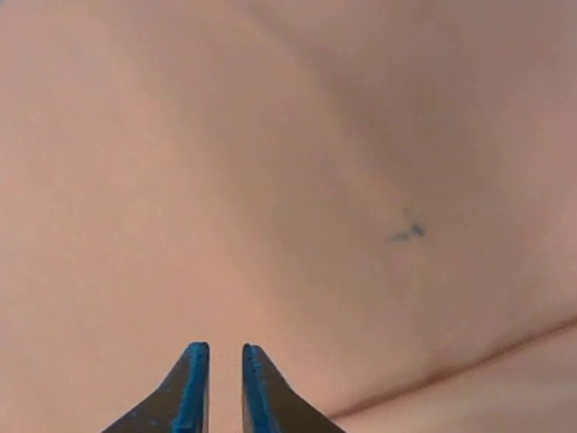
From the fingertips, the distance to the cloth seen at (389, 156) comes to 10.9 centimetres.
